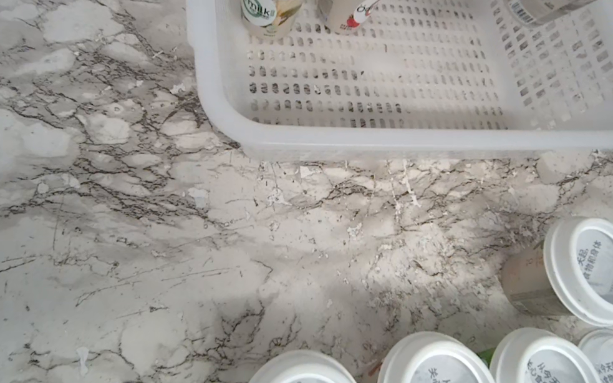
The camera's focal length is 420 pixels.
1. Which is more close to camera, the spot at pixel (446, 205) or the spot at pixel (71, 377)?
The spot at pixel (71, 377) is the nearer one.
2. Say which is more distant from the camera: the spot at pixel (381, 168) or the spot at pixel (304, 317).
The spot at pixel (381, 168) is more distant.
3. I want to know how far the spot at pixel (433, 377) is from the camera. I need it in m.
Maybe 0.241 m.
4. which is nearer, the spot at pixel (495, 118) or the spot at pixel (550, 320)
Going with the spot at pixel (550, 320).
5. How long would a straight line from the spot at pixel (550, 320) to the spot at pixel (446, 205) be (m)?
About 0.120 m, straight-line.
